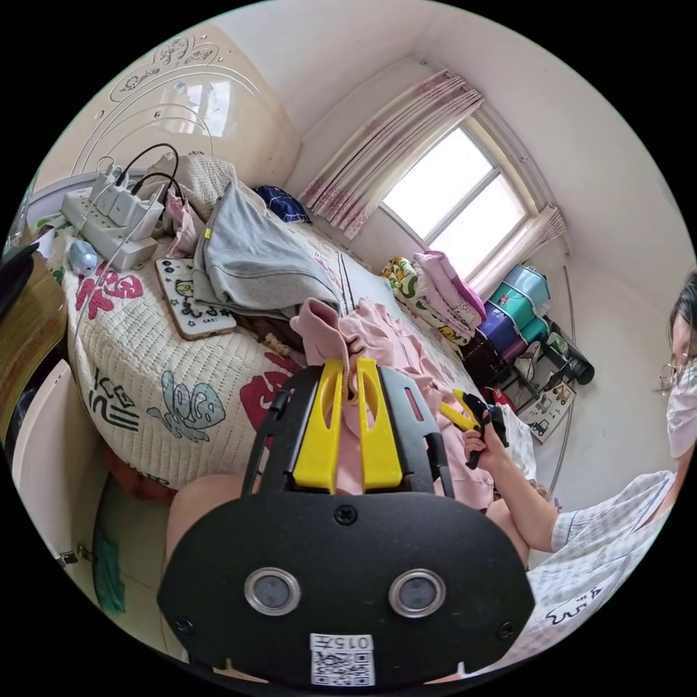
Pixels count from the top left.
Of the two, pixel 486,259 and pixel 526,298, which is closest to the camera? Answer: pixel 526,298
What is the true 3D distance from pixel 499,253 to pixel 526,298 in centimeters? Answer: 85
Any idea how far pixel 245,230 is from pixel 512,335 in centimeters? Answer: 285
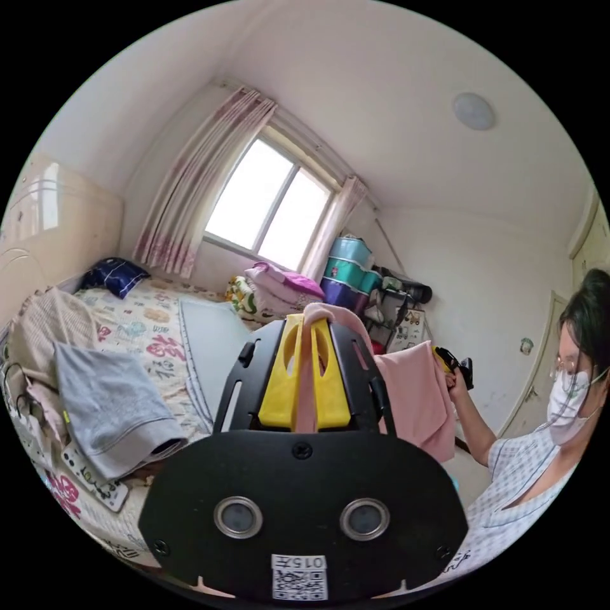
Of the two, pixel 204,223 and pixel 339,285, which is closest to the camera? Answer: pixel 204,223
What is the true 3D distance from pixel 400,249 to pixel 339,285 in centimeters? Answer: 151
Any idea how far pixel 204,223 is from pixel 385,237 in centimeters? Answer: 311
